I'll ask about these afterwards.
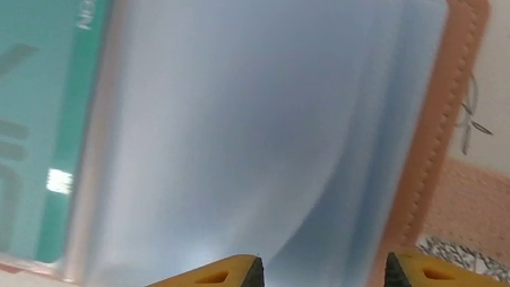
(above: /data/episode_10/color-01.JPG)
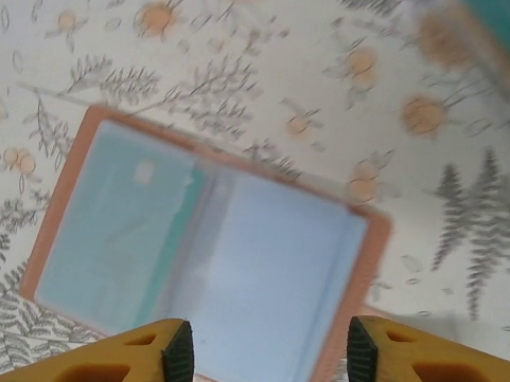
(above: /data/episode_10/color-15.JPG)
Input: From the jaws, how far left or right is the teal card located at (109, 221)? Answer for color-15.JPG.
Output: left 80 millimetres
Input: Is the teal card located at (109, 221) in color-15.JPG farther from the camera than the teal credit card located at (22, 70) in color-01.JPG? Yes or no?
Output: yes
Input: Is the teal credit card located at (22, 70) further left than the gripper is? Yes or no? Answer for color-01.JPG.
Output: yes
